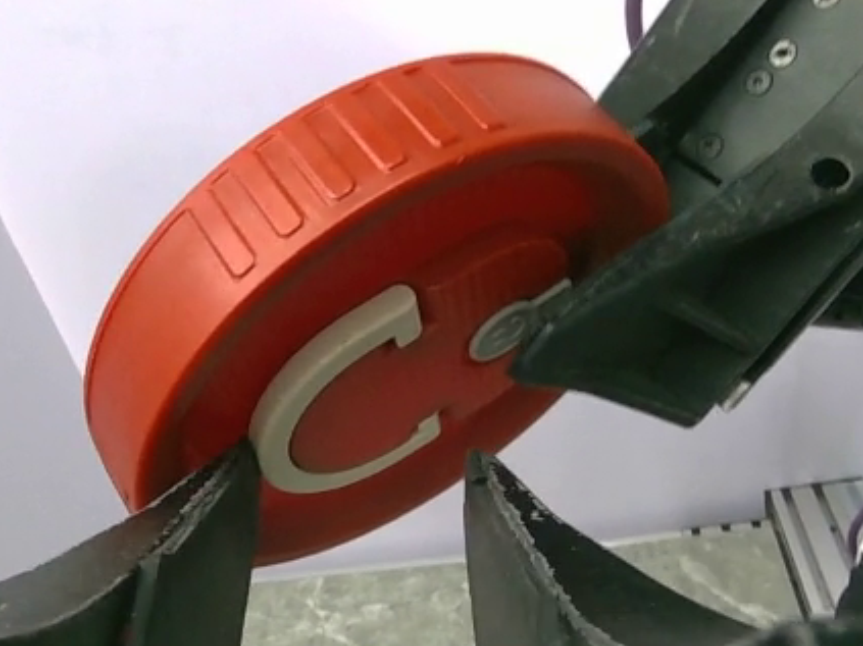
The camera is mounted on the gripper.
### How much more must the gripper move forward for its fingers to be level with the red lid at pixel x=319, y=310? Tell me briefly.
The red lid at pixel x=319, y=310: 0.007 m.

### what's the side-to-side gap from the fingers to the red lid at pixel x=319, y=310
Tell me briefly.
0.006 m to the left or so.

